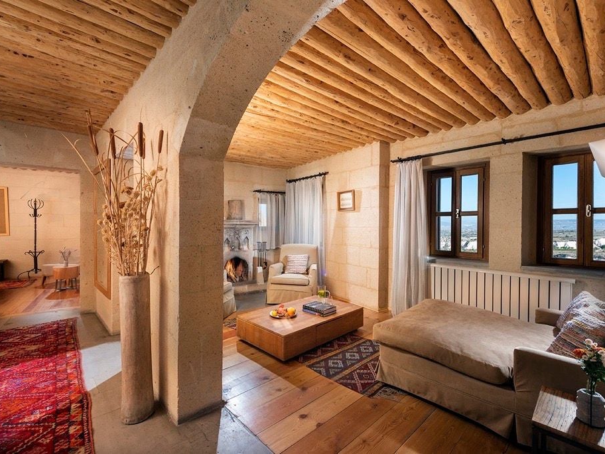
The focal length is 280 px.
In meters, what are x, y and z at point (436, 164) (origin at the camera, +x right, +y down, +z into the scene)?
(1.75, -0.80, 3.72)

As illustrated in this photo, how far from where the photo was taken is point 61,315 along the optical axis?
12.5 feet

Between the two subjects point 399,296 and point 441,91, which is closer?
point 441,91

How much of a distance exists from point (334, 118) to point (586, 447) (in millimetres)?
3116

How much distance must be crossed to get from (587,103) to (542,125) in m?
0.35

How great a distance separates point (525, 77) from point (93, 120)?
173 inches

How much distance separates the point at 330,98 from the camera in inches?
109

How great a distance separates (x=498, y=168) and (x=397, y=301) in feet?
6.64

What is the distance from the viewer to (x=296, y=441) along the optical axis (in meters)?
1.67

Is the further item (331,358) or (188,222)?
(331,358)

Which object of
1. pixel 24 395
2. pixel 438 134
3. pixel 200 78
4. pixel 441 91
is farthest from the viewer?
pixel 438 134

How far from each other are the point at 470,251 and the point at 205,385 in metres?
3.42

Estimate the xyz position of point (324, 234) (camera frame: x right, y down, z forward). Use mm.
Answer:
(394, 141, 5091)

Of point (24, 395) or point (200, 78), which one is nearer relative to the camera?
point (200, 78)

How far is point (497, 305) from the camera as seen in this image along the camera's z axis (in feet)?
10.5

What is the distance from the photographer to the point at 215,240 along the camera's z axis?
6.16 ft

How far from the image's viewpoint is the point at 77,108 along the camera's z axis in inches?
117

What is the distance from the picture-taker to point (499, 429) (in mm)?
1719

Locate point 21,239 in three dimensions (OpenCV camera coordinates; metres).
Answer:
(-6.02, 0.28, 6.00)

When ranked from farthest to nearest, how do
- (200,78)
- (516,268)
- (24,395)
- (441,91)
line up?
(516,268) → (441,91) → (24,395) → (200,78)

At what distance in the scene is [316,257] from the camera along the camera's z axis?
196 inches

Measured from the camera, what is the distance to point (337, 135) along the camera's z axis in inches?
152

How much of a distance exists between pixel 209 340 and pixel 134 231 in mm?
905
